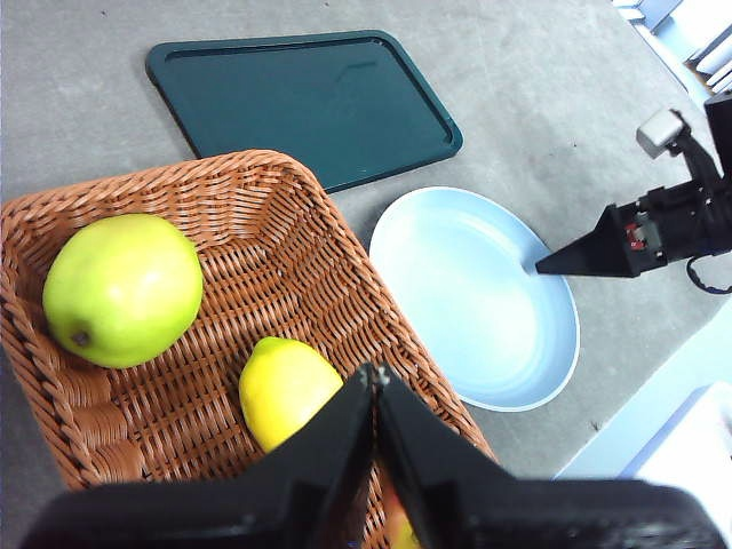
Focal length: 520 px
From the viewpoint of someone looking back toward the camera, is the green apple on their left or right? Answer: right
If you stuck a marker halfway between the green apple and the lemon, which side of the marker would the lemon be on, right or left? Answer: right
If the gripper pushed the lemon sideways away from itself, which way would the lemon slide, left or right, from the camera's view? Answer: left
